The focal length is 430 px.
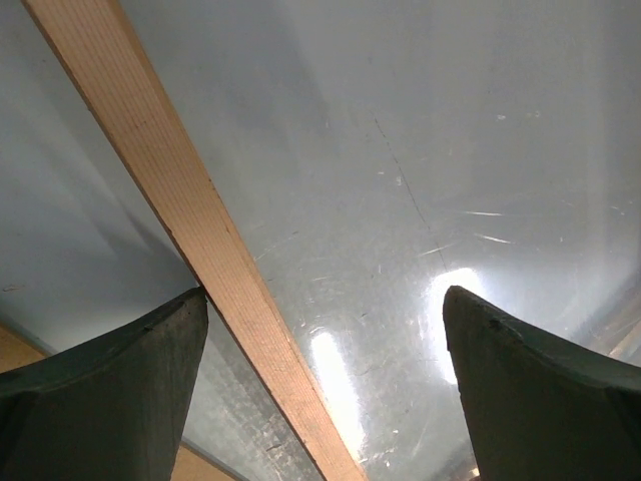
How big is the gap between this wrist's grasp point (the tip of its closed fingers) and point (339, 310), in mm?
45

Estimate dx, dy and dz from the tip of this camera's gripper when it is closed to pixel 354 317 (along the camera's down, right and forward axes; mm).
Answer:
(16, 15, 49)

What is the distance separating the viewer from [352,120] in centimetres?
16.5

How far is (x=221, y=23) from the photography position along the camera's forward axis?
13.0 centimetres

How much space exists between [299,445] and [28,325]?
0.431 feet

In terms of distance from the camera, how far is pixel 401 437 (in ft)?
0.815

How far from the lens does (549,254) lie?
27.5 cm

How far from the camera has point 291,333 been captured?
0.181 metres

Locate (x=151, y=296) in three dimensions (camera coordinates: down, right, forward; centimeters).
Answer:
(1.9, -5.6, 14.4)

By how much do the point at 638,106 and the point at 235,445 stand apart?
317 millimetres

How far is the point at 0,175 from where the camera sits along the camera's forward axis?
0.113 metres

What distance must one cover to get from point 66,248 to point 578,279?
31.9 cm

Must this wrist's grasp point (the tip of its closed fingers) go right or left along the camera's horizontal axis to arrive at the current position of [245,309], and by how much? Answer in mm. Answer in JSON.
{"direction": "left", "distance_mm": 26}

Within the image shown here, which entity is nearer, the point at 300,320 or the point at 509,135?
the point at 300,320

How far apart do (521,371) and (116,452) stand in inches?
3.30

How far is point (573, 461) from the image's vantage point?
0.069 m

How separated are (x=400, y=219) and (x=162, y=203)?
0.110 metres

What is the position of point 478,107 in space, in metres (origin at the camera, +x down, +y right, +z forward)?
(-0.062, 0.074, 0.200)

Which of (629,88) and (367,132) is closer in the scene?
(367,132)

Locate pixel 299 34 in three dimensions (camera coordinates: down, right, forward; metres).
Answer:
(-0.069, -0.007, 0.144)

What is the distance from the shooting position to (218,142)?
0.141 meters

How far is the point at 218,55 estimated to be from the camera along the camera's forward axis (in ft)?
0.436

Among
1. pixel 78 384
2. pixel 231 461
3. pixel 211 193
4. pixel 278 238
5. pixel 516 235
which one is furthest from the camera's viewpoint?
pixel 516 235

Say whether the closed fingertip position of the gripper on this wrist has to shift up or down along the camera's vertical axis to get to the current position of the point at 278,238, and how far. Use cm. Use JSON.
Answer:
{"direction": "up", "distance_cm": 2.0}

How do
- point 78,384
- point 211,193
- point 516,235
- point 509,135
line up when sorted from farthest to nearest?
point 516,235
point 509,135
point 211,193
point 78,384

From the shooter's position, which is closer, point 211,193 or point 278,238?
point 211,193

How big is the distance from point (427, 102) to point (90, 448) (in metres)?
0.166
